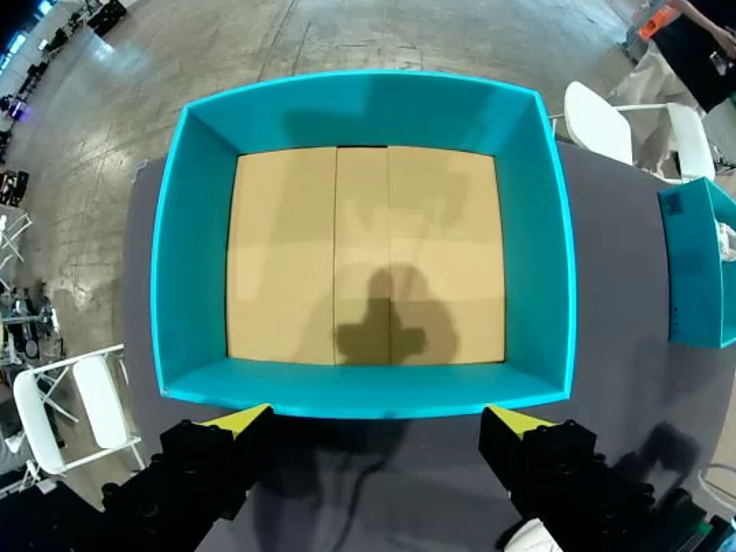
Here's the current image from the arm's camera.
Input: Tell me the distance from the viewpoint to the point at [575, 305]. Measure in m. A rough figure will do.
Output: The point at [575, 305] sits about 0.20 m away.
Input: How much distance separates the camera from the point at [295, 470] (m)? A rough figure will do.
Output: Close to 0.32 m.
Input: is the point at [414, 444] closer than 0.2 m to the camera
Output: No.
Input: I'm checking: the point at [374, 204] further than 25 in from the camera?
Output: No.
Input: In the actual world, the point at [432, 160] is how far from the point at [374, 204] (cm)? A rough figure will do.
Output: Straight line: 10 cm.
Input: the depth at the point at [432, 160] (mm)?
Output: Roughly 349 mm from the viewpoint.
